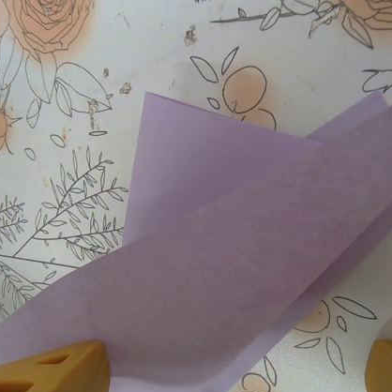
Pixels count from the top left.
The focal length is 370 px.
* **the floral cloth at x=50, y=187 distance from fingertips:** 3.6 in
